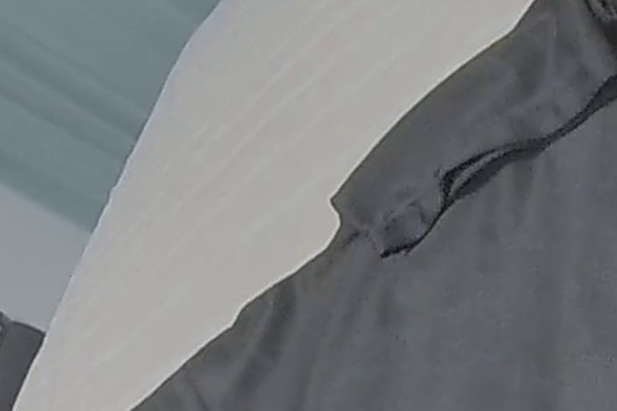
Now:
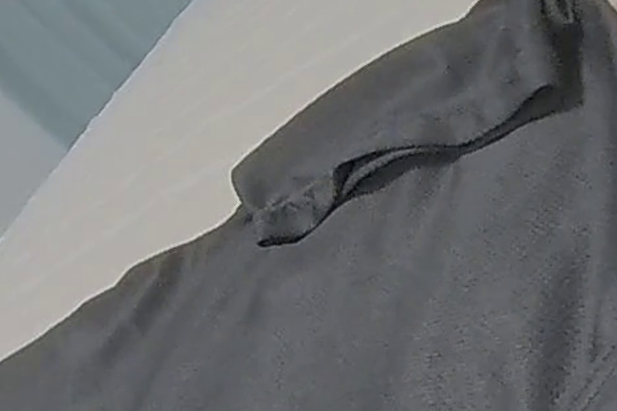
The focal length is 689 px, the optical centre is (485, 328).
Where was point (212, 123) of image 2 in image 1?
[261, 167]
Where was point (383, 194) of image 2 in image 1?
[486, 191]
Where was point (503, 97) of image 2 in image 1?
[576, 91]
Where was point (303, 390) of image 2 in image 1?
[470, 362]
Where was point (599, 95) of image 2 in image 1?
out of view
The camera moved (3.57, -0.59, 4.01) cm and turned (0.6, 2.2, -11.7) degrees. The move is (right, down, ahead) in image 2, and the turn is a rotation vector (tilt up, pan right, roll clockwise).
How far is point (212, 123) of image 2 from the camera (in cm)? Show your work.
Match in image 1: (261, 167)
Lens distortion: too large to triangulate
Estimated depth ~ 47.8 cm
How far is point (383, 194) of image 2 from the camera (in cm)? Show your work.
Match in image 1: (486, 191)
Lens distortion: small
Without the rotation = (486, 191) rotated by (-0.6, -2.2, 11.7) degrees = (487, 199)
Disparity in x = 487 - 383 = 104 px
Pixels from centre = 487 - 485 = 2 px
Depth = (focal length * move right - pixels from centre * move ahead) / disparity = (689 * 3.57 - 2 * 4.01) / 104 = (2459.73 - 8.02) / 104 = 2451.71 / 104 = 23.6 cm
